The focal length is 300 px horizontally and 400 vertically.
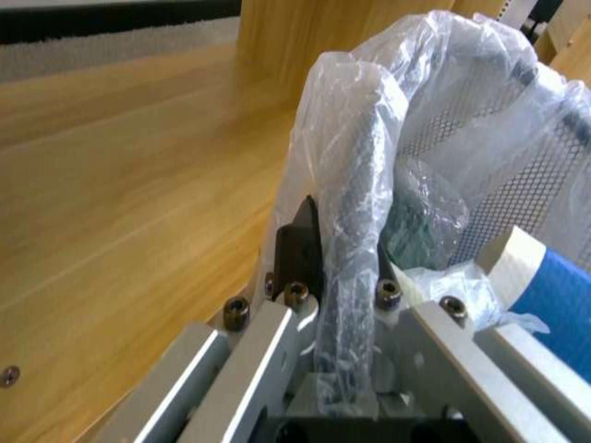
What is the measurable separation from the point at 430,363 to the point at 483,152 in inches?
5.82

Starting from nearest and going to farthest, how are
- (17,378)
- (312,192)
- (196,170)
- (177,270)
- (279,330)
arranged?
(279,330) < (312,192) < (17,378) < (177,270) < (196,170)

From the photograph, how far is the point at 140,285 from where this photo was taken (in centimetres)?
32.7

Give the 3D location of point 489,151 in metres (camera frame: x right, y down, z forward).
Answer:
(0.122, -0.034, 0.186)

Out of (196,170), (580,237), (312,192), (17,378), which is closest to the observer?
(312,192)

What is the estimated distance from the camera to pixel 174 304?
1.070 ft

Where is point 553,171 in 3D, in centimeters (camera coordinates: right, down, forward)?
(16.1, -2.4, 18.4)

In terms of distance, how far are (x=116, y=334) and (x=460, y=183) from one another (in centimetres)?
31.9

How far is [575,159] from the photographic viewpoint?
17.6 cm

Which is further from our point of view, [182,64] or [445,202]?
[182,64]

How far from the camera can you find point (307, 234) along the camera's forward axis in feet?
0.406

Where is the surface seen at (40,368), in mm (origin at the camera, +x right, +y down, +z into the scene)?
(-225, 96, 262)

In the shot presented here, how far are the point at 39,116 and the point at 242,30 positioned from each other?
41.5cm

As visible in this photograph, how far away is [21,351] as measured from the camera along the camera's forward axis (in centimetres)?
26.5

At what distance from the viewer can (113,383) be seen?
27.2 cm

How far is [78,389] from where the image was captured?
26.1 cm

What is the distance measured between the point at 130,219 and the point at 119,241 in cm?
2.8

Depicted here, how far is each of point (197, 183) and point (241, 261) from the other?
117 millimetres

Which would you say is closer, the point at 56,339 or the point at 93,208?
the point at 56,339

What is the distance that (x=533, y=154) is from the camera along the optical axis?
18.3cm

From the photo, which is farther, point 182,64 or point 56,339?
point 182,64

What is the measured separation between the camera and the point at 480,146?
0.610ft
